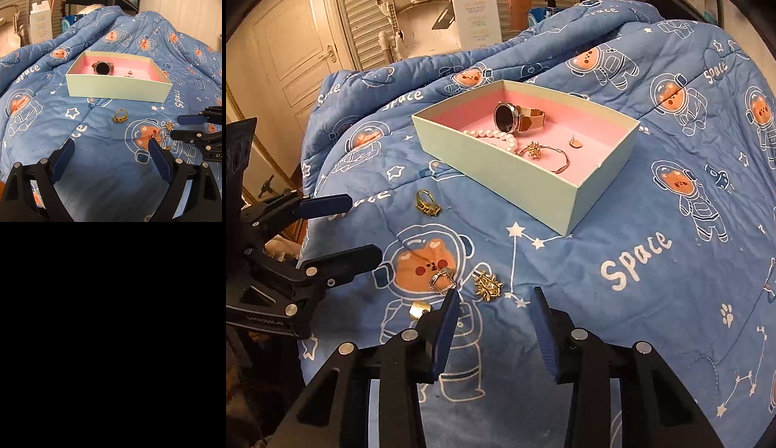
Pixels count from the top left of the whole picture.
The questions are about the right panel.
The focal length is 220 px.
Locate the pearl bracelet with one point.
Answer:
(496,136)

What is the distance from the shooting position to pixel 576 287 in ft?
0.426

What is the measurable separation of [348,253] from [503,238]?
0.341 ft

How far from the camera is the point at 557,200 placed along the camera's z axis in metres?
0.137

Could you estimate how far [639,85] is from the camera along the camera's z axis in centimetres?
23.6

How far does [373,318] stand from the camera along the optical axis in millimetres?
119

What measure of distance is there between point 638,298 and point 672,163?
19.6 cm

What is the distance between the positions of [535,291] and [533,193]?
69 mm

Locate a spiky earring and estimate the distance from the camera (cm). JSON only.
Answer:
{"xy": [487, 286], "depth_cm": 13.3}

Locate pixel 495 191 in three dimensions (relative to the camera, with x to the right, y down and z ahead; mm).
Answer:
(-4, -28, 185)

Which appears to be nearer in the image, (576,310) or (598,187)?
(576,310)

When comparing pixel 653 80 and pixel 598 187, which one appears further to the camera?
pixel 653 80

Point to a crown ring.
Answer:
(426,206)

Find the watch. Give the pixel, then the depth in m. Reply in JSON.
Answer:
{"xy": [511, 118], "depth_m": 0.228}

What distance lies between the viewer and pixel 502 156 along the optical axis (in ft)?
0.487

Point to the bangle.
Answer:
(554, 157)

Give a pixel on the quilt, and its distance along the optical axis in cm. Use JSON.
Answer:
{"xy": [658, 282], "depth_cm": 12.3}

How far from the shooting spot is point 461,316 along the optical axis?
123 mm

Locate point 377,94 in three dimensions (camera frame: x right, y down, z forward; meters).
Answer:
(-0.204, -0.220, 0.281)

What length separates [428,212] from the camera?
0.177 meters

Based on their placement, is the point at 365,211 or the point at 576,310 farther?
the point at 365,211

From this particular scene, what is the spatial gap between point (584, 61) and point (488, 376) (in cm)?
39.3

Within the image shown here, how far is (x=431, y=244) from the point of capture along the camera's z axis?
157 mm
